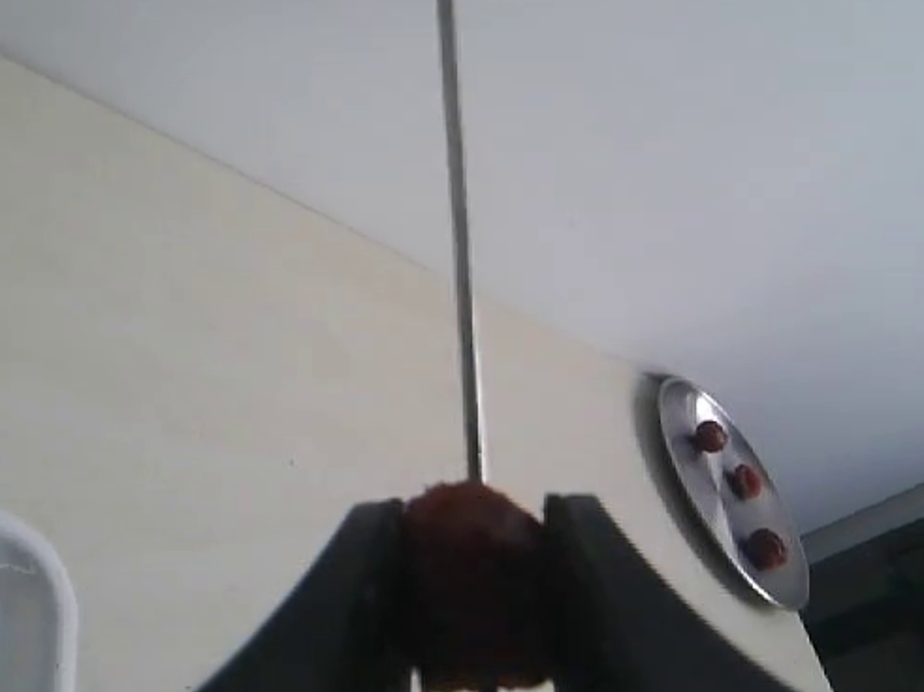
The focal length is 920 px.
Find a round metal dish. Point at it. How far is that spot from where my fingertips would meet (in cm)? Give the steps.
Where the fingertips would meet: pixel (471, 568), depth: about 12.0 cm
Round metal dish: pixel (729, 518), depth: about 76.5 cm
Forward = object depth - fingertip depth = 76.5 - 12.0 = 64.5 cm
Right of the fingertips: about 22.1 cm
Down from the fingertips: about 13.0 cm
Total distance = sqrt(forward^2 + right^2 + down^2) = sqrt(64.5^2 + 22.1^2 + 13.0^2) = 69.4 cm
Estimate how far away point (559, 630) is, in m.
0.111
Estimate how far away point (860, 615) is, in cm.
206.6
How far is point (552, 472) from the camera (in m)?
0.568
